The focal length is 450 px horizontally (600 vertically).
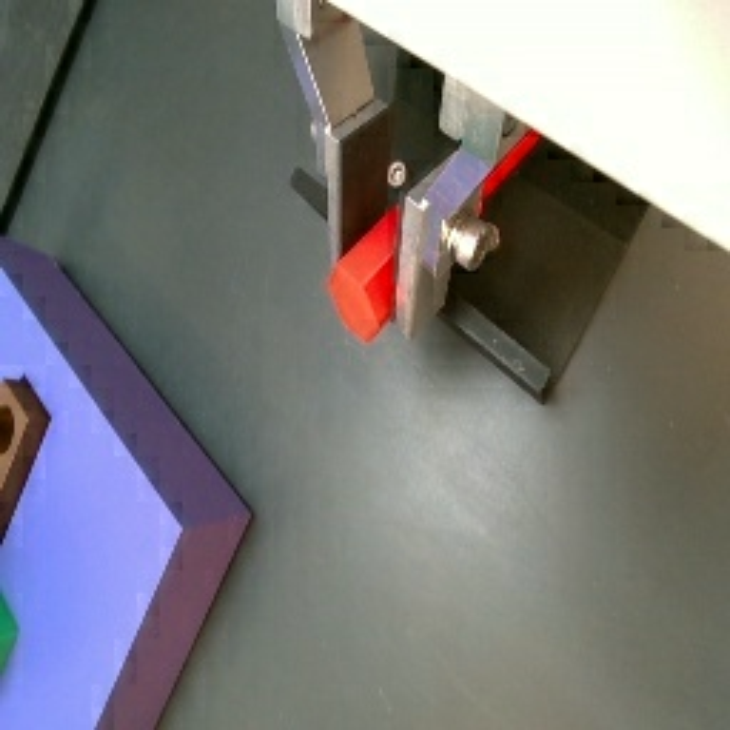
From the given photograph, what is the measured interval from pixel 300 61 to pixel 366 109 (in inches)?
0.95

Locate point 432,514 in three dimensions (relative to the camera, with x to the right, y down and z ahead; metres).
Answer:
(0.034, 0.050, 0.202)

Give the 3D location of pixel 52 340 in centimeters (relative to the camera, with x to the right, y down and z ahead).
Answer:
(-16.4, -1.1, 24.0)

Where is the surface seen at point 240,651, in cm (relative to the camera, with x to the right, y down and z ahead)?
(-6.1, 11.3, 23.5)

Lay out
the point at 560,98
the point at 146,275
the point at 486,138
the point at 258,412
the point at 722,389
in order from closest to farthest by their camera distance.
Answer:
the point at 560,98 → the point at 486,138 → the point at 722,389 → the point at 258,412 → the point at 146,275

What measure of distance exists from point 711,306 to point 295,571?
7.87 inches

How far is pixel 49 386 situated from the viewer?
0.236m

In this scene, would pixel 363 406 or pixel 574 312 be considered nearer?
pixel 574 312

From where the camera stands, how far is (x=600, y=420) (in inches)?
7.03

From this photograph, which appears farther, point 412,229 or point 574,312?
point 574,312

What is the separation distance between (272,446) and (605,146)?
201 millimetres

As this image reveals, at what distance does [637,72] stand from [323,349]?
18.4 cm

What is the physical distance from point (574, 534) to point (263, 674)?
160mm

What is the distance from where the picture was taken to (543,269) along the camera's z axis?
186mm

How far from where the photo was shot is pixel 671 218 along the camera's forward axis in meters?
0.174

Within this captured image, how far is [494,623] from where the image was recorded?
0.187 metres

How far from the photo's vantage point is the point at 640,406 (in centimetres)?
17.3

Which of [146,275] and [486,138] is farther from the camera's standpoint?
[146,275]

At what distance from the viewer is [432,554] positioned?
200mm

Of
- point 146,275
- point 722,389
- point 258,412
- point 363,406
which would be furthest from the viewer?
point 146,275

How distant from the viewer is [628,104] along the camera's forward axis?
2.37 inches

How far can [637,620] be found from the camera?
0.548ft

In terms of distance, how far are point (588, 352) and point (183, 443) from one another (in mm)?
204
